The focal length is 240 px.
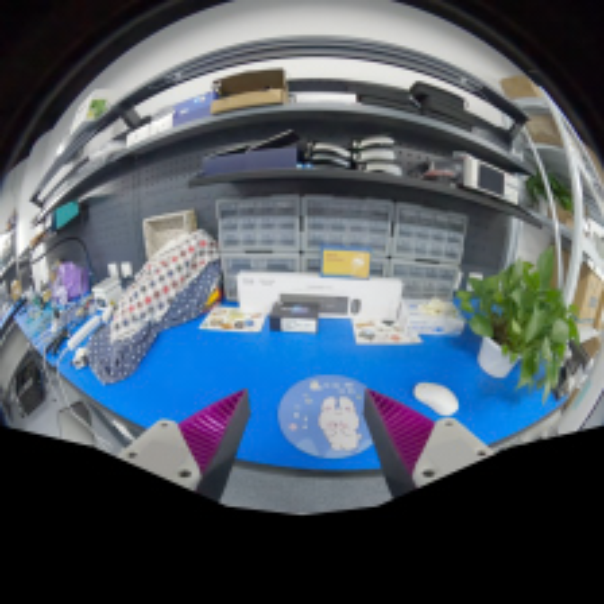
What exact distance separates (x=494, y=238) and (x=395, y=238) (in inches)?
23.48

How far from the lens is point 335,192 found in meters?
0.79

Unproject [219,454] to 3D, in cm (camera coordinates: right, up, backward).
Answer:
(-3.7, -6.8, -8.3)

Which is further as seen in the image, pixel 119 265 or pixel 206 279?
pixel 119 265

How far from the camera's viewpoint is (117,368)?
460 millimetres

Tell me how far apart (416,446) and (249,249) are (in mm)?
763

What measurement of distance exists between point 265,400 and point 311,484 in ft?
2.86

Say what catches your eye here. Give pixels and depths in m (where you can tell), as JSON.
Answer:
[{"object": "small white mouse", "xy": [438, 400], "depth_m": 0.411}, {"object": "blue table mat", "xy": [270, 365], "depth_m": 0.569}, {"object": "patterned bag", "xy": [155, 292], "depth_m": 0.640}, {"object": "potted green plant", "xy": [519, 316]}]

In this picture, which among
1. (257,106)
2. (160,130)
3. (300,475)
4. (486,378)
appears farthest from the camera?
(160,130)

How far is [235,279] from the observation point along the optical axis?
815 mm

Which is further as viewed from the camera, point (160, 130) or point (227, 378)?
point (160, 130)

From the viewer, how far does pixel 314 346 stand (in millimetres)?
639

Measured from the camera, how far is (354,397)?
46.9 cm

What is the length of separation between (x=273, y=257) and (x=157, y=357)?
48.3 centimetres

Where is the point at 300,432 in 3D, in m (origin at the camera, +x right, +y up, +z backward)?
(-0.004, -0.245, -0.392)

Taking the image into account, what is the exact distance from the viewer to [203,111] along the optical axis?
52.9 cm

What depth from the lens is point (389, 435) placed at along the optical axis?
9.3 centimetres

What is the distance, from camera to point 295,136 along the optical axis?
1.917ft
